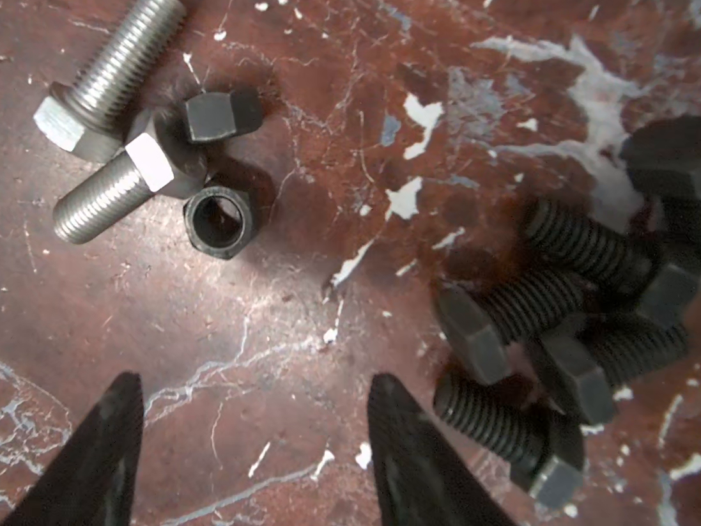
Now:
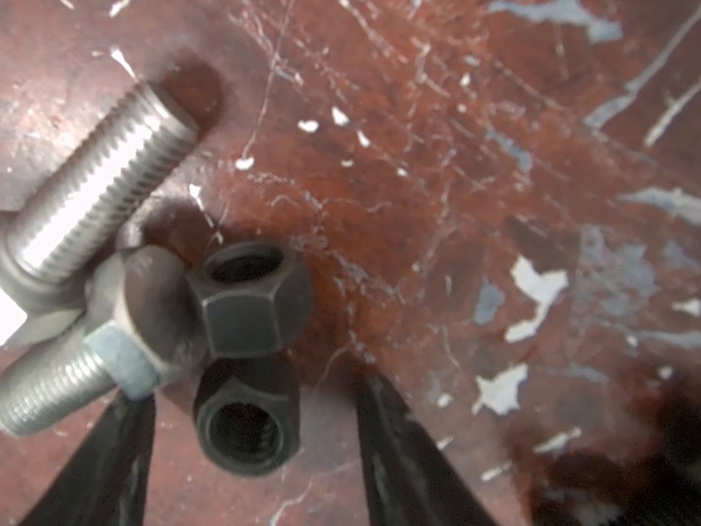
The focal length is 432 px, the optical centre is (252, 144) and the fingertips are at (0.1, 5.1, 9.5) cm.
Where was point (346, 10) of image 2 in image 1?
out of view
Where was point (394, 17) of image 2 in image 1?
out of view
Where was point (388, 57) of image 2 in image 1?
out of view
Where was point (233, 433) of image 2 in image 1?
[211, 227]
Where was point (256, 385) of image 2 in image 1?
[227, 184]
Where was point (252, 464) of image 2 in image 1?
[222, 246]
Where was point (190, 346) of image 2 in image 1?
[193, 167]
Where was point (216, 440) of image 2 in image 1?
[197, 225]
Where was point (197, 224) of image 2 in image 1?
[189, 82]
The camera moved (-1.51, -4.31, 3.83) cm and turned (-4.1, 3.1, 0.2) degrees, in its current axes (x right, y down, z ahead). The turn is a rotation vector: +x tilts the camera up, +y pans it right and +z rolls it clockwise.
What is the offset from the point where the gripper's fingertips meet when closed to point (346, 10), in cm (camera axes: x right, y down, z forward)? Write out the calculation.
Same point in image 1: out of view, so can't triangulate
Estimated depth: about 7.9 cm
Right of the camera: about 1.7 cm
Down from the camera: about -2.3 cm
Offset = (right, down, depth) - fingertips = (1.7, -2.3, 7.9) - (0.1, 5.1, 9.5) = (1.6, -7.4, -1.6) cm
Would the fingertips close on that exact spot? no
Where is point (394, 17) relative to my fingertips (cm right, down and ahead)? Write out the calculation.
Same point in image 1: out of view, so can't triangulate
Estimated depth: about 7.8 cm
Right of the camera = (x - centre x) * depth / focal length = (394 - 252) * 7.8 / 432 = 2.6 cm
Down from the camera = (y - centre y) * depth / focal length = (17 - 144) * 7.8 / 432 = -2.3 cm
Offset = (right, down, depth) - fingertips = (2.6, -2.3, 7.8) - (0.1, 5.1, 9.5) = (2.5, -7.4, -1.7) cm
Would the fingertips close on that exact spot? no
